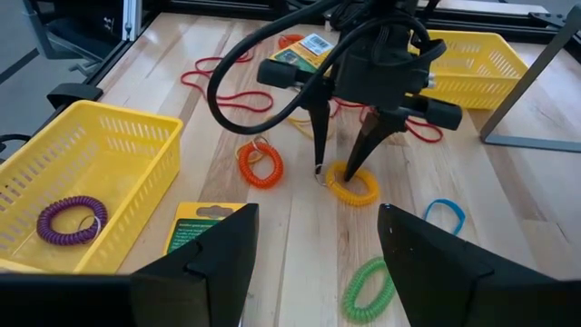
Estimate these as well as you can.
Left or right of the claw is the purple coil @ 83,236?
Confirmed: left.
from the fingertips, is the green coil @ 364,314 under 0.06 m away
No.
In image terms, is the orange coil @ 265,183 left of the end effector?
Yes.
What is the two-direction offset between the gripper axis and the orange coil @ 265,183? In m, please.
Shift 0.036 m left and 0.065 m down.
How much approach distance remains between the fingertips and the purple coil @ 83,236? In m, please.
Around 0.111 m forward.
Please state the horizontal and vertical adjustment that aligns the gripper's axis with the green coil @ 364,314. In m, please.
Go 0.045 m right and 0.130 m down.
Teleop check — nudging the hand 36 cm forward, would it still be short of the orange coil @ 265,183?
No.
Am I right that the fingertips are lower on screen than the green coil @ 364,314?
No.
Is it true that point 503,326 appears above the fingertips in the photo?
No.
